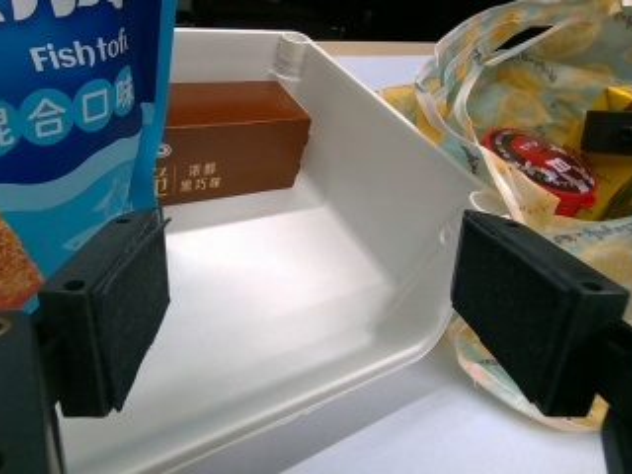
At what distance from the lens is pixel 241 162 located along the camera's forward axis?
25.2 centimetres

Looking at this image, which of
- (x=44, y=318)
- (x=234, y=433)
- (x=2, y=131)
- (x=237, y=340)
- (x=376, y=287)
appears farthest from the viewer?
(x=376, y=287)

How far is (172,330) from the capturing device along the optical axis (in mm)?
192

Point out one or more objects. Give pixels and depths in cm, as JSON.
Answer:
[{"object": "blue fish tofu pouch", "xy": [14, 149], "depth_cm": 11.7}, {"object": "brown box", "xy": [232, 139], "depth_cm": 23.6}, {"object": "white tray", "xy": [380, 168], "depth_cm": 24.0}]

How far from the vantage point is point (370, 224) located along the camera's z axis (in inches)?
9.97

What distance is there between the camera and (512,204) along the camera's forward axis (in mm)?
180

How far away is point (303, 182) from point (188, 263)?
0.108 metres

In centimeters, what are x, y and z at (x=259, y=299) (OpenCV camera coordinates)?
(-2.9, 3.2, 21.8)

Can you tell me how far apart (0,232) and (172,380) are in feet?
0.291

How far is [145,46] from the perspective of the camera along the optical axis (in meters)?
0.151

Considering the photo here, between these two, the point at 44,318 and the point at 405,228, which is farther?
the point at 405,228

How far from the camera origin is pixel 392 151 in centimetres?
23.1

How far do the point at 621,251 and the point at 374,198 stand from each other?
4.64 inches

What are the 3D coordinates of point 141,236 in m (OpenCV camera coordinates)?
(-0.037, 0.000, 0.087)

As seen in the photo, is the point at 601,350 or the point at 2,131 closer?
the point at 601,350

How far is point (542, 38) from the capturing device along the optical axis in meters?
0.314

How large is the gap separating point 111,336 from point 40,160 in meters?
0.082

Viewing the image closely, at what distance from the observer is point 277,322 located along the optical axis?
21.1cm
